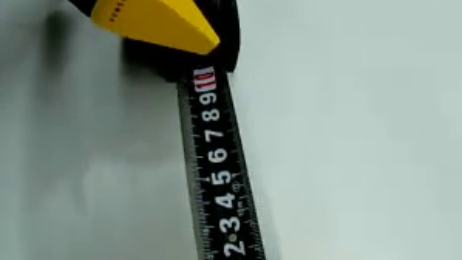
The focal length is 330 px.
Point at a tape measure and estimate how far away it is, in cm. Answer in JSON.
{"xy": [234, 259], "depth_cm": 11.0}
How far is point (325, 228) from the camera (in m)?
0.134
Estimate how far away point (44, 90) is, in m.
0.177
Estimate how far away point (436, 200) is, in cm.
13.6
